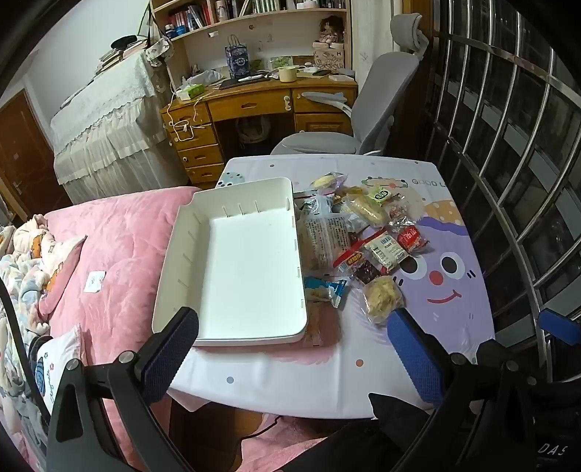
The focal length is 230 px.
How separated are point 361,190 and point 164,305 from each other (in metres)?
0.48

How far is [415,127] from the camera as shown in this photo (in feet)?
2.71

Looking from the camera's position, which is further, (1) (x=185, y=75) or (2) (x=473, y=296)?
(1) (x=185, y=75)

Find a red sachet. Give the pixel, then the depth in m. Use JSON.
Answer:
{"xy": [411, 237], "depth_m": 0.397}

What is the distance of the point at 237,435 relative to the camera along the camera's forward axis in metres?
0.71

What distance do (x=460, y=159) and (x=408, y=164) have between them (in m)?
0.20

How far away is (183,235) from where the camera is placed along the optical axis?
0.44m

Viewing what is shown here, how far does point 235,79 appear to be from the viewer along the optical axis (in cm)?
117.2

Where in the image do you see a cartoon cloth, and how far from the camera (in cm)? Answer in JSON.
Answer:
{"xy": [449, 297], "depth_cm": 34.7}

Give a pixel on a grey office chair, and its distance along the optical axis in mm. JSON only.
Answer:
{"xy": [369, 106], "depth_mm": 741}

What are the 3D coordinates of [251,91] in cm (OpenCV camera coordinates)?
(-21.2, -78.7, 103.6)

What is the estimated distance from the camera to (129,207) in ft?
2.70

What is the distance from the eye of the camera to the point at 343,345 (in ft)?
1.08

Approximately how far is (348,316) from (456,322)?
217 mm

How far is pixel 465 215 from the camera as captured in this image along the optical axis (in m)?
0.57

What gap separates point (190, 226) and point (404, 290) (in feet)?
1.53

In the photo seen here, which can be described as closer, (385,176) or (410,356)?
(410,356)

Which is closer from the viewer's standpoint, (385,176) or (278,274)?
(278,274)

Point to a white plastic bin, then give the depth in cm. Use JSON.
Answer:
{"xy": [189, 253], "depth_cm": 45.4}

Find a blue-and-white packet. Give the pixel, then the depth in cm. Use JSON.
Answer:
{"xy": [326, 288], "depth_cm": 36.7}

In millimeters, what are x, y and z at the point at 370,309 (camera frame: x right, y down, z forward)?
(128, 115, 330)

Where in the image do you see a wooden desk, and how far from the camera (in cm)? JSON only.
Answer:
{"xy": [255, 103], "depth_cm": 109.7}

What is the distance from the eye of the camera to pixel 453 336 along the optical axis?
0.990ft
